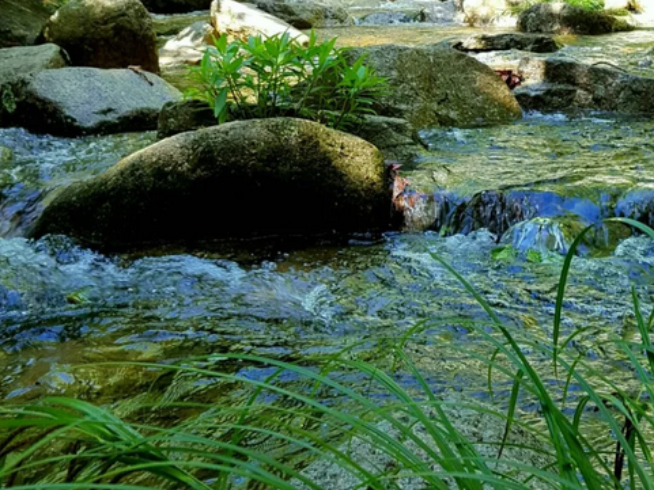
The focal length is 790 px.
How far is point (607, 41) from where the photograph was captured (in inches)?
515

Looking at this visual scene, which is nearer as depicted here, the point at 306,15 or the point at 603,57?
the point at 603,57

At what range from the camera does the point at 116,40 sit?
32.5 ft

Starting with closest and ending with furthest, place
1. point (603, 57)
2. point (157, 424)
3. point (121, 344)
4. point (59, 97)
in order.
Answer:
1. point (157, 424)
2. point (121, 344)
3. point (59, 97)
4. point (603, 57)

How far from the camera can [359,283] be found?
14.5 ft

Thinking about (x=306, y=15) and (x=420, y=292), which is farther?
(x=306, y=15)

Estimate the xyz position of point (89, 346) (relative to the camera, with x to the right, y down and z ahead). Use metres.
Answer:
(-1.08, 0.47, 3.66)

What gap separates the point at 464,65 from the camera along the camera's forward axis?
793cm

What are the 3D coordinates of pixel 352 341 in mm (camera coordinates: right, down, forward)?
(116, 431, 3522)

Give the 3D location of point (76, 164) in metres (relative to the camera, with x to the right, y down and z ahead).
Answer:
(-2.06, -0.66, 6.69)

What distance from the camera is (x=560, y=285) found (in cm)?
103

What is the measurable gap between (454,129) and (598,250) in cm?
293

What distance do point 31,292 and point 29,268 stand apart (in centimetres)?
46

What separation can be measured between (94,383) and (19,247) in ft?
7.44

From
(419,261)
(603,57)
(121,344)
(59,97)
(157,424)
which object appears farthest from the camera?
(603,57)

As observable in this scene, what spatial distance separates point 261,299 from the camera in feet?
13.9

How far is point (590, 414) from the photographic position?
2.71m

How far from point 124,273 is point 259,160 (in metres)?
1.16

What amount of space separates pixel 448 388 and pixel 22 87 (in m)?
6.26

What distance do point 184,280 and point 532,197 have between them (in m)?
2.42

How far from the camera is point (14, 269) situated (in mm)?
4717

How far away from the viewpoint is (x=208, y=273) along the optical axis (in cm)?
464
